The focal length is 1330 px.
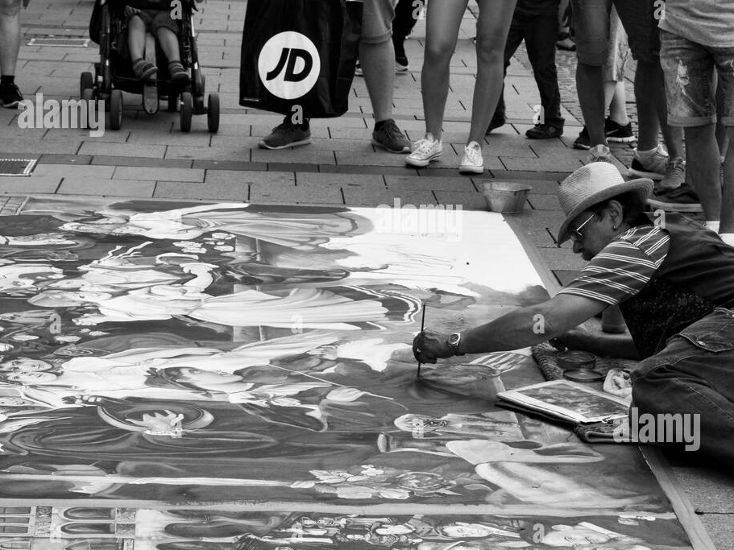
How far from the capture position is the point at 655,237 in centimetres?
362

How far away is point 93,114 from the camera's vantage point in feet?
23.1

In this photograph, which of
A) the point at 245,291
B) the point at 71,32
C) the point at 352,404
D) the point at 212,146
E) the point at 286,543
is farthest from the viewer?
the point at 71,32

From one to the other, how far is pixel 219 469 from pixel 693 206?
10.9ft

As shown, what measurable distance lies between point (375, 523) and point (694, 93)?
2.85 meters

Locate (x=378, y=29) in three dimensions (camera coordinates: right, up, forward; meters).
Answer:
(0.06, 1.23, 6.65)

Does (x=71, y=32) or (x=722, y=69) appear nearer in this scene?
(x=722, y=69)

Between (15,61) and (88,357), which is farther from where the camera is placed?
(15,61)

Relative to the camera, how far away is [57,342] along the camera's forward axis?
409 centimetres

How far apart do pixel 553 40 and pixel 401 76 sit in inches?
62.9

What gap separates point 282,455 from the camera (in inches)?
135

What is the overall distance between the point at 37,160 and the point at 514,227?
225cm

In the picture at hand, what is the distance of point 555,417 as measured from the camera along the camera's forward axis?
369 centimetres

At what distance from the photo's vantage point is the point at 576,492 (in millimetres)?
3281

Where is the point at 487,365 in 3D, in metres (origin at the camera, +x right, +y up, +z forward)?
(0.37, -0.28, 4.12)

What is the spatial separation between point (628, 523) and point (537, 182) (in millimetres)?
3345

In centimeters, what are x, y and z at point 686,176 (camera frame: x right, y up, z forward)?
(144, 44, 596)

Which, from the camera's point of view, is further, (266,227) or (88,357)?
(266,227)

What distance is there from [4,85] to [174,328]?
338 centimetres

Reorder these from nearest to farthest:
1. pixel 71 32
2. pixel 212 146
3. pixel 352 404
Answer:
pixel 352 404
pixel 212 146
pixel 71 32

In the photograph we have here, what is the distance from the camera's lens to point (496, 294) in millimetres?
4702

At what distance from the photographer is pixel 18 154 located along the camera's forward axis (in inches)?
248

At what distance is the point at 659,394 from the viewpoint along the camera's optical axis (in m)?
3.47
